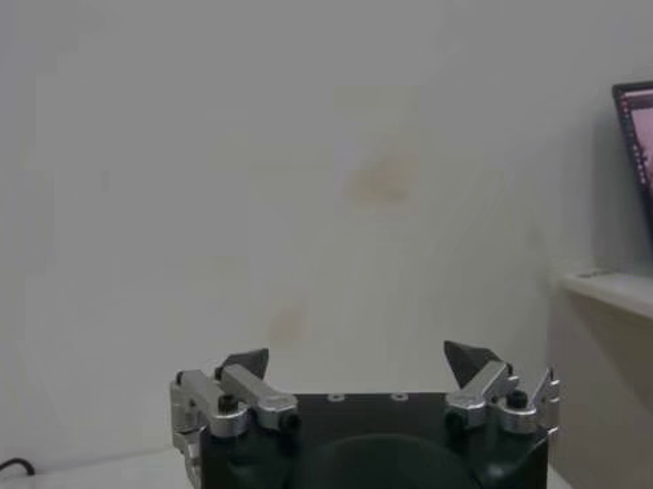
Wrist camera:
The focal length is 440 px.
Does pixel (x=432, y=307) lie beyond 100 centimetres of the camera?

No.

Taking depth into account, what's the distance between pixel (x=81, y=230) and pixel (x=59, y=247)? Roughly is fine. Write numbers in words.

Four centimetres.

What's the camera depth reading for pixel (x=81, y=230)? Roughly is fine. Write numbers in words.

Fifty-five centimetres.

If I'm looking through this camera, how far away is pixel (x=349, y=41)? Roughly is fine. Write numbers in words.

Fifty-seven centimetres.

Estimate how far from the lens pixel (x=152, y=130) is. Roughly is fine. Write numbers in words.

Fifty-five centimetres.

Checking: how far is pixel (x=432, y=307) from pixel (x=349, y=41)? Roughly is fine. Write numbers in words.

Thirty-seven centimetres.

